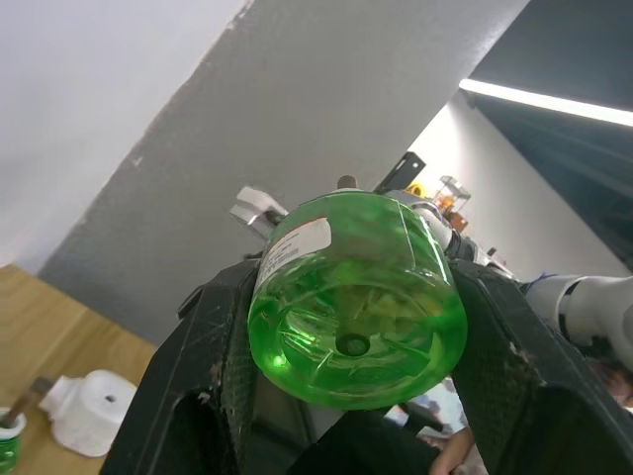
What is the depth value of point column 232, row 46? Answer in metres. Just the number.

0.603

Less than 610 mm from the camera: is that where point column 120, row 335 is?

yes

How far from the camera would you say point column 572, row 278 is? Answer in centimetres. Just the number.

30.4

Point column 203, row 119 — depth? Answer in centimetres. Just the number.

62.0

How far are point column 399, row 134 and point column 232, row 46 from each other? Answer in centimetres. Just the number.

35.4

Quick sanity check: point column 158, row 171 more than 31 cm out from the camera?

yes

